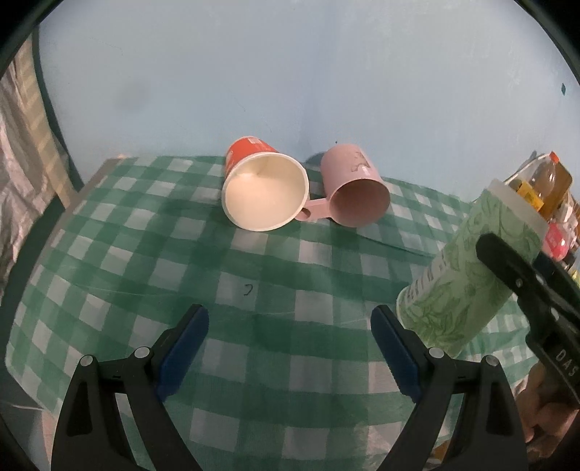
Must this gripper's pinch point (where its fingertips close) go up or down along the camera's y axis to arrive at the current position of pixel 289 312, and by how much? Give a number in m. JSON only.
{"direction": "down", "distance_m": 0.024}

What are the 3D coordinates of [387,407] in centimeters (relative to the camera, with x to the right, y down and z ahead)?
(8.5, 14.1, 14.1)

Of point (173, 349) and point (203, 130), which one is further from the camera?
point (203, 130)

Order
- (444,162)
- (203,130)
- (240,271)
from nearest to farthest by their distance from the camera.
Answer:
(240,271), (203,130), (444,162)

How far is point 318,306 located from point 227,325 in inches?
3.26

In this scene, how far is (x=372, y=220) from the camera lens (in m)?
0.26

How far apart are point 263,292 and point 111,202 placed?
0.24 metres

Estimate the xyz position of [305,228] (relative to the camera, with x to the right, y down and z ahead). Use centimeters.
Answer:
(1.8, -1.8, 25.3)

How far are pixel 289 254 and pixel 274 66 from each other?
245mm

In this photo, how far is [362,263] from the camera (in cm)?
23.6

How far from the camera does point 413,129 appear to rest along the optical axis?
0.28 m

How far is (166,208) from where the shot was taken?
0.24 meters

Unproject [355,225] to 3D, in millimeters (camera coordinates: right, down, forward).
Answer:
(83, -23, 268)

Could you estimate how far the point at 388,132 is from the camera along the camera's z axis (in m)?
0.30

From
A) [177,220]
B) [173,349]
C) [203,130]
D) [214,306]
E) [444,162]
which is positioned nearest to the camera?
[173,349]

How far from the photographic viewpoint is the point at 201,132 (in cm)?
29.5

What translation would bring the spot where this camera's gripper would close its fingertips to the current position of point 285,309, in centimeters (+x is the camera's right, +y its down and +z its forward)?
(-0.3, 2.2, 5.9)

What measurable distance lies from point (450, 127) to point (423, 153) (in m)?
0.07

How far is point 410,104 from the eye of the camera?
0.25 meters

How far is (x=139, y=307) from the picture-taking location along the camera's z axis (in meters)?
0.16

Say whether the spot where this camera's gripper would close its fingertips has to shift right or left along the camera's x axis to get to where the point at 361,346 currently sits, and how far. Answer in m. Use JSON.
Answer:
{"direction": "right", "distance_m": 0.065}

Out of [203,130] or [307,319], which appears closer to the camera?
[307,319]

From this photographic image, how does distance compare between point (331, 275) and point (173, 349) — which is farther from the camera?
point (331, 275)

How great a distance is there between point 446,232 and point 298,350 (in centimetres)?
31.1

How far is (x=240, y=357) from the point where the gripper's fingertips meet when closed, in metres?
0.07

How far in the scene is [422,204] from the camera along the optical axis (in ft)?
1.12

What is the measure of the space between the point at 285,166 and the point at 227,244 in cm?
9.8
